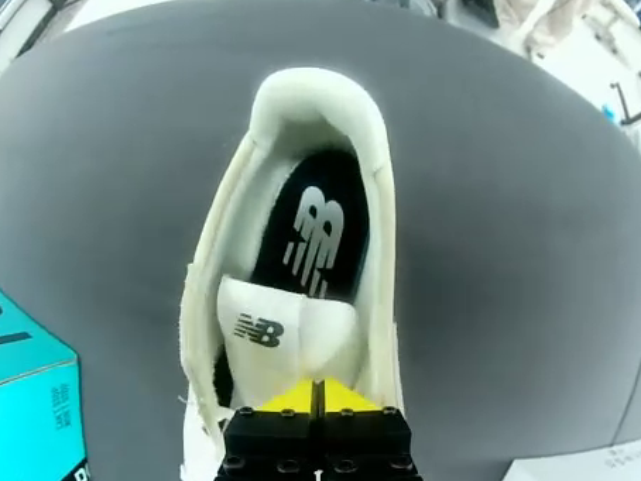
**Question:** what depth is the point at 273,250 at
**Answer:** 0.151 metres

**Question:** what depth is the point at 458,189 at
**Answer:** 0.198 metres

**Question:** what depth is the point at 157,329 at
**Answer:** 0.191 metres

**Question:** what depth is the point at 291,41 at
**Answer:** 0.219 metres

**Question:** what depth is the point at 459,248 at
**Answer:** 0.193 metres

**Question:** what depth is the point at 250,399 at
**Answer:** 0.115 metres

